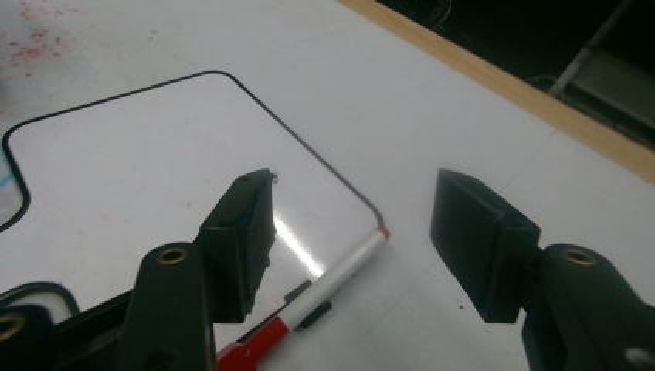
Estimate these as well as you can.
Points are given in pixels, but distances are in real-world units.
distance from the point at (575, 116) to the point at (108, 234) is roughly 17.5 inches
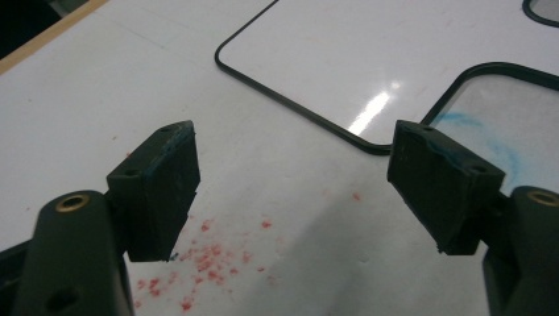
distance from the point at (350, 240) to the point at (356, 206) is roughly 0.7 inches
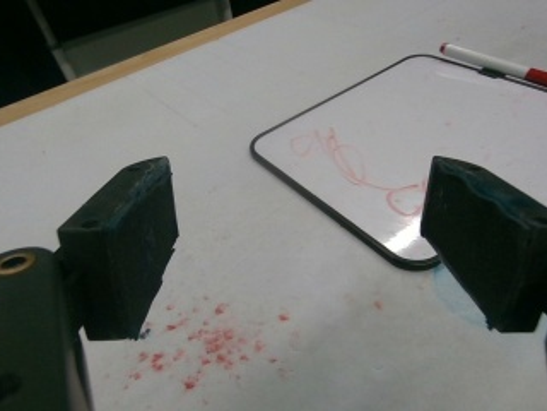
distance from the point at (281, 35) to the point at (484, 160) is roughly 11.7 inches
